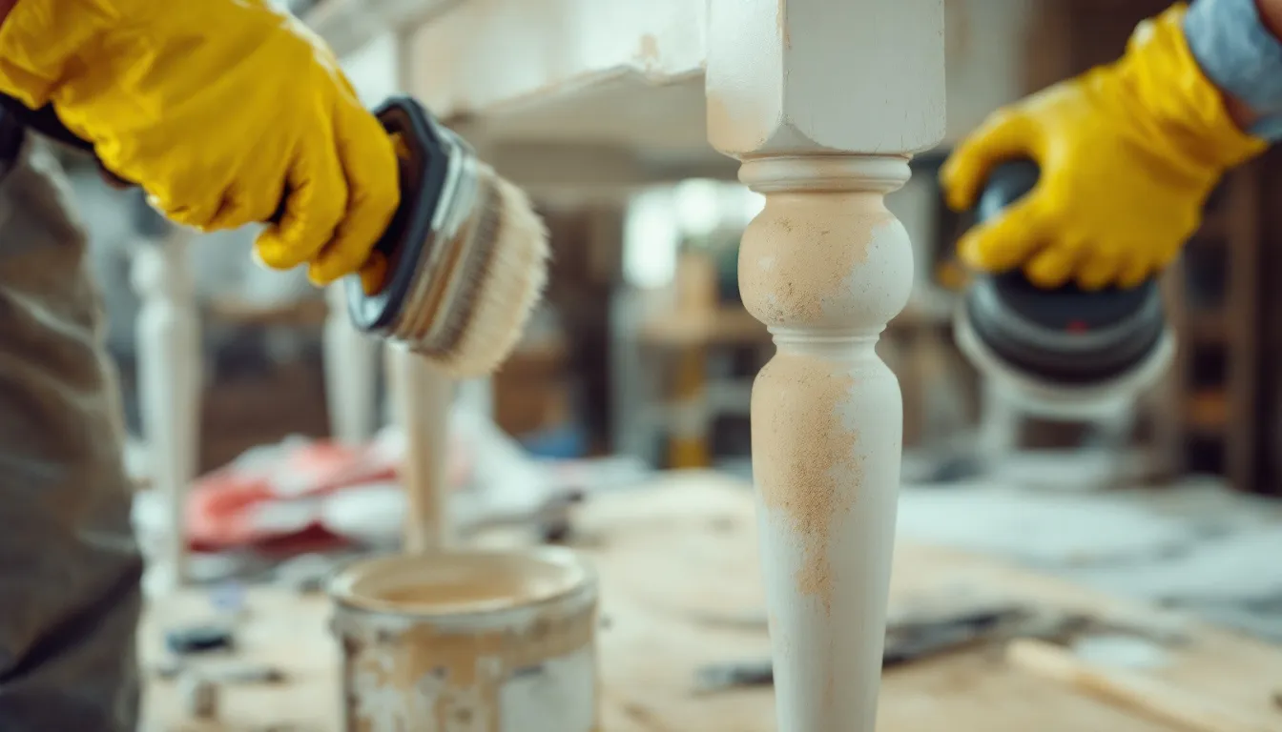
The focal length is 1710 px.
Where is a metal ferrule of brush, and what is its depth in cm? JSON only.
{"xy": [422, 233], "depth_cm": 68.9}
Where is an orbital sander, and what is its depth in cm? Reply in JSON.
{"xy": [1059, 330], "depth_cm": 89.8}
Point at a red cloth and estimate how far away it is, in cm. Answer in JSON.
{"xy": [279, 497], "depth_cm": 129.3}
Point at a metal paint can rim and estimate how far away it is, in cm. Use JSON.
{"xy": [429, 567], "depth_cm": 80.5}
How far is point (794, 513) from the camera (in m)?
0.632
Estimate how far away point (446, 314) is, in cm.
70.2
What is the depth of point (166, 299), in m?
1.103
